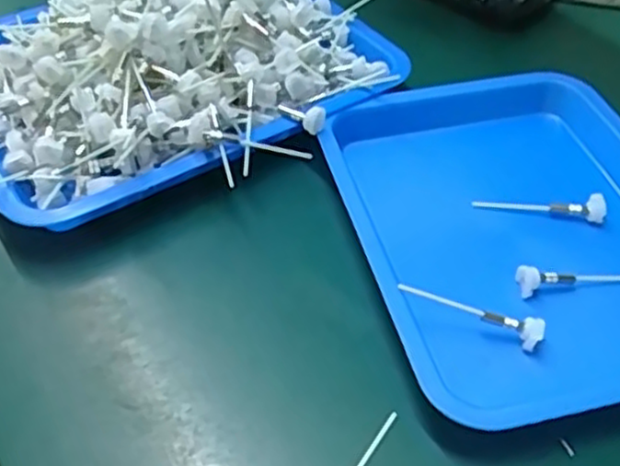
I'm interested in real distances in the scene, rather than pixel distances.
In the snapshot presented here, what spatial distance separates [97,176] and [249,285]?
0.427ft

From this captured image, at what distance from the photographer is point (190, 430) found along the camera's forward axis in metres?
0.386

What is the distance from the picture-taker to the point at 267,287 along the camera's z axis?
1.496 ft

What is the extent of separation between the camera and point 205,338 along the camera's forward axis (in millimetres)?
427

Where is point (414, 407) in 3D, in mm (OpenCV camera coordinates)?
(58, 96, 393)

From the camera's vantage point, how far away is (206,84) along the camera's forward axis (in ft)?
1.698

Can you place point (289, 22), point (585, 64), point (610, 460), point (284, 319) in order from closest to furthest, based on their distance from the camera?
point (610, 460)
point (284, 319)
point (289, 22)
point (585, 64)

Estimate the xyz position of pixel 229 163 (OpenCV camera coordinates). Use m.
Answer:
(-0.056, -0.049, 0.501)

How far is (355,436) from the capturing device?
38.0cm

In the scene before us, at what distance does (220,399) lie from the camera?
397 mm

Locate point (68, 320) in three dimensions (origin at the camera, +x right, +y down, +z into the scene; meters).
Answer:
(-0.148, 0.054, 0.438)

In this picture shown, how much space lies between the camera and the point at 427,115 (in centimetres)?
56.6

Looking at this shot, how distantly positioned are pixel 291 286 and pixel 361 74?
0.665ft

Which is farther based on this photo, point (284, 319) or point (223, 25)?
point (223, 25)

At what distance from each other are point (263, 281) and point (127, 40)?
0.652 ft

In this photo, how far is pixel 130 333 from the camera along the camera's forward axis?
0.425 metres

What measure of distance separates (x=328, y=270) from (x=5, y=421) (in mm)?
209

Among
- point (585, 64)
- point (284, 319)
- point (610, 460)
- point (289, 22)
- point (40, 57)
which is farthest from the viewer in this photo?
point (585, 64)

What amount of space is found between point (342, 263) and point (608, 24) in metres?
0.436

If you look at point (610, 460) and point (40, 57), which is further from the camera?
point (40, 57)

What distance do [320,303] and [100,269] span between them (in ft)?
0.483

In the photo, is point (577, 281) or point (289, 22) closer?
point (577, 281)

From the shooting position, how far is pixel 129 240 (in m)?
0.489
